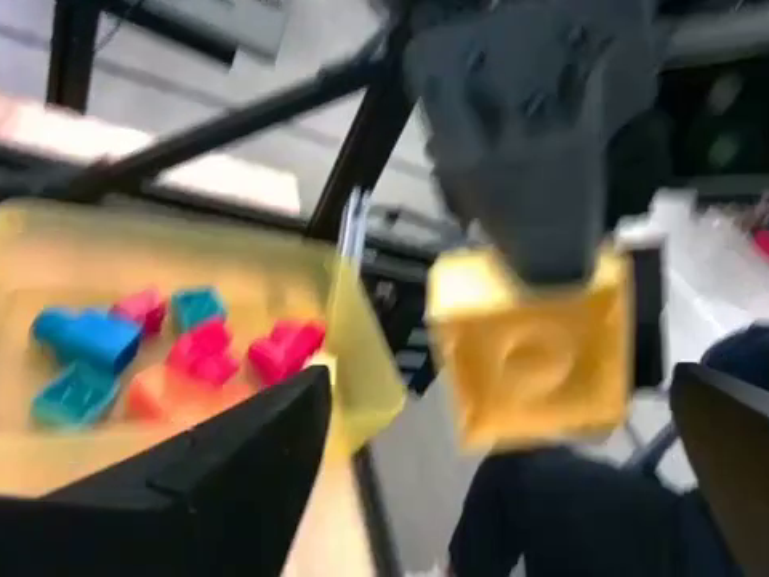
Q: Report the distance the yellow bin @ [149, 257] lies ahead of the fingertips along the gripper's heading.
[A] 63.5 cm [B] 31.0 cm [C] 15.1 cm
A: B
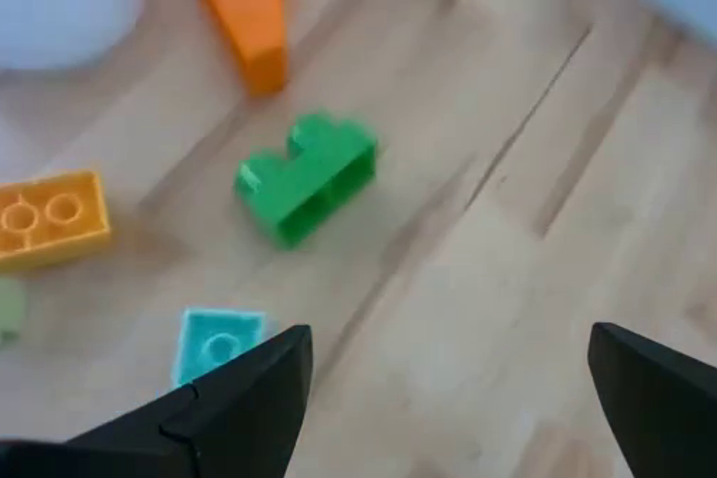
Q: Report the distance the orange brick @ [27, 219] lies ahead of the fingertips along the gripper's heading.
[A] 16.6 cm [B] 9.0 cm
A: B
